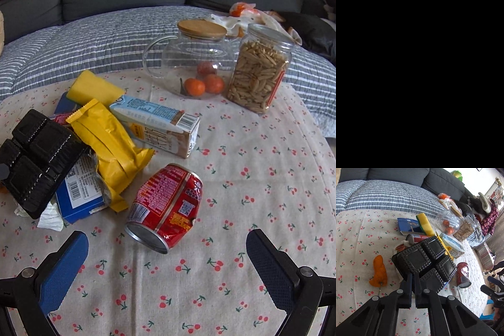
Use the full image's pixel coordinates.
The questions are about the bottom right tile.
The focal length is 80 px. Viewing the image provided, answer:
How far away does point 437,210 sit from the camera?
1.325 ft

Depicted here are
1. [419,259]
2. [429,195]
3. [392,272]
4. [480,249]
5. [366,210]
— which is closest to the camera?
[419,259]

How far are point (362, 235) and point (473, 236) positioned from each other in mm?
993

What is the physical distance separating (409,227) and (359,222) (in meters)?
0.170

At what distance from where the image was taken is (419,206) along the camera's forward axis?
13.51 inches

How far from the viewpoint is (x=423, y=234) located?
26.2 cm

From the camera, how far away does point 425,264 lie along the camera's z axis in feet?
0.417

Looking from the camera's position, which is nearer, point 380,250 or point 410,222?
point 380,250

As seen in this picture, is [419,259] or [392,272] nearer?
[419,259]

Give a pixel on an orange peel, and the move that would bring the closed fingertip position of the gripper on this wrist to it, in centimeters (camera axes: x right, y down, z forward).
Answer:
[379,272], offset (-6.6, -0.1, 0.5)

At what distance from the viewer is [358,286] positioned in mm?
114

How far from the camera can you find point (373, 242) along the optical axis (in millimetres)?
183

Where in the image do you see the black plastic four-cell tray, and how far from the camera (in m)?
(426, 258), 0.133 m

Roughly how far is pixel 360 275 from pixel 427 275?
137 millimetres

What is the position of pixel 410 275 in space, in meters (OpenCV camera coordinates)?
(-0.013, 0.031, 0.104)

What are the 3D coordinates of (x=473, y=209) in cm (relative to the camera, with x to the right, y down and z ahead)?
(79.2, -61.7, 84.2)

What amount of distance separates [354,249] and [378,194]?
0.267 meters

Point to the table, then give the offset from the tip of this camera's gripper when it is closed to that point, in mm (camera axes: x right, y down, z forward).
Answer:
(351,240), offset (-171, -74, 22)

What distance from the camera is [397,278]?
0.550 ft

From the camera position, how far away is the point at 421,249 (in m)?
0.137
